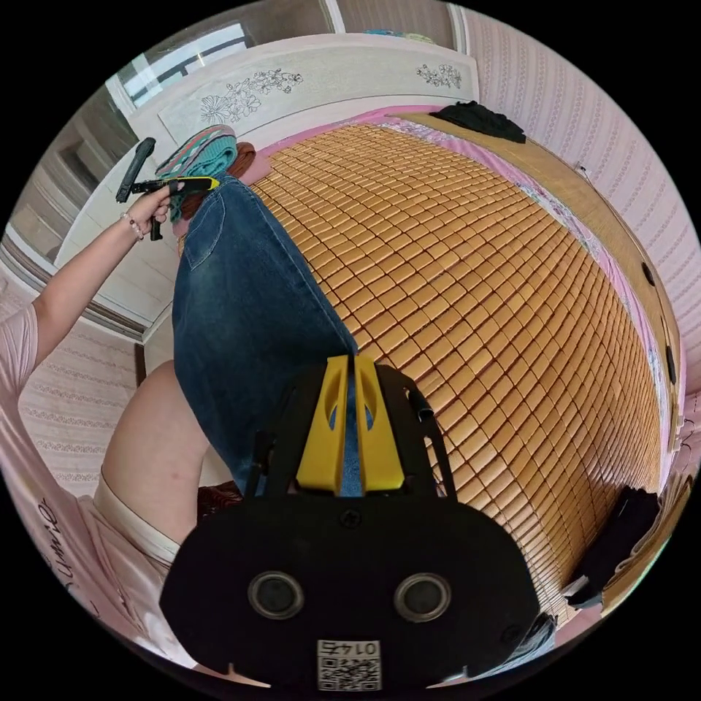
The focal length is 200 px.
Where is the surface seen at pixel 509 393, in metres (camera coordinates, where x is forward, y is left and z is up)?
(0.211, -0.199, -0.047)

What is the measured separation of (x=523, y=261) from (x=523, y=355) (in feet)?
0.56

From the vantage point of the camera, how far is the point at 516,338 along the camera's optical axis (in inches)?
8.87

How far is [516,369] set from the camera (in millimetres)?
218

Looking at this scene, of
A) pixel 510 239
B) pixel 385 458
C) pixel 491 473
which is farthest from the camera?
pixel 510 239

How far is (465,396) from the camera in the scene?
217 mm

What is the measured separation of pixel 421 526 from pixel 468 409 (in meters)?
0.21

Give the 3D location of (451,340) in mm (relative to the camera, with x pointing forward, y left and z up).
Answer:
(235, -123, 20)

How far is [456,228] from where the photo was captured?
27.3 cm

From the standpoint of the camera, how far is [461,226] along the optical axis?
0.27m

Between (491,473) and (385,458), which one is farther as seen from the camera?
(491,473)

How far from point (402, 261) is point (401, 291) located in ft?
0.17

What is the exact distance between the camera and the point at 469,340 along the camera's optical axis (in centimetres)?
23.3

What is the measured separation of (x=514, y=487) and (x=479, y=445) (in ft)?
0.28

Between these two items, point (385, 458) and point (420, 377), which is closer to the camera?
point (385, 458)

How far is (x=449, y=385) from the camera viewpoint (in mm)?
222

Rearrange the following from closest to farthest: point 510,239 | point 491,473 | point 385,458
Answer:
point 385,458, point 491,473, point 510,239

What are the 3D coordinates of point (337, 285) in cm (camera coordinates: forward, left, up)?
(26.7, 1.9, 9.7)

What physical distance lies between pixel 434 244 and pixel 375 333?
175mm

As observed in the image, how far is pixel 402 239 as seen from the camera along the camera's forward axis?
0.28 metres

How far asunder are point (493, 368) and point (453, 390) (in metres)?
0.07

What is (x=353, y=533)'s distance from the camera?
4.0 centimetres
